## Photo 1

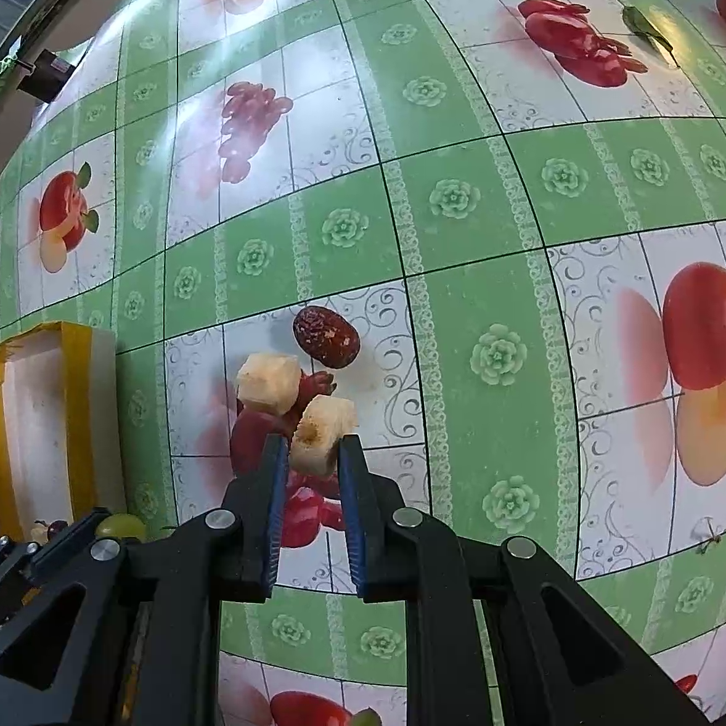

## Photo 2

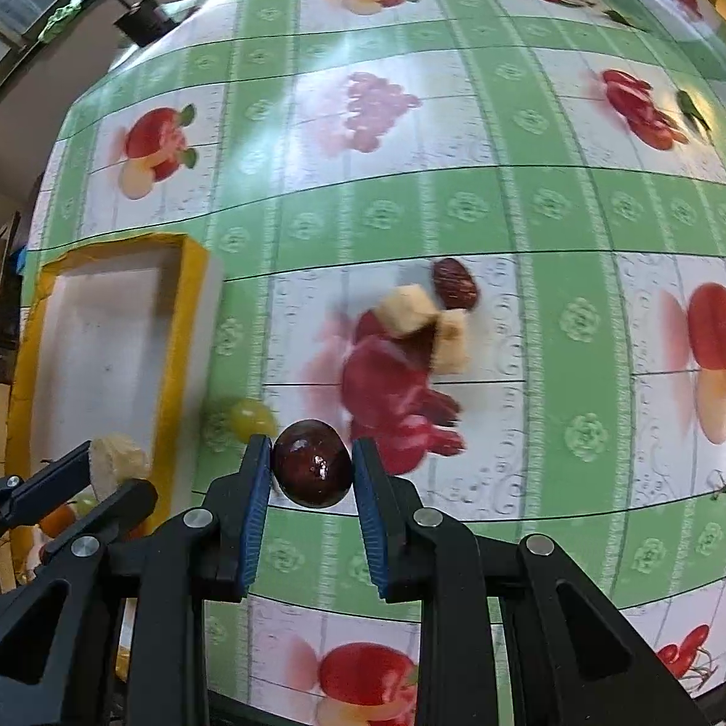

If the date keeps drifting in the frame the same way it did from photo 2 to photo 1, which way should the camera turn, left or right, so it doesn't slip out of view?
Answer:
Left.
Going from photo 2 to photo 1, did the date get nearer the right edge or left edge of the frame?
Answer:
Left edge.
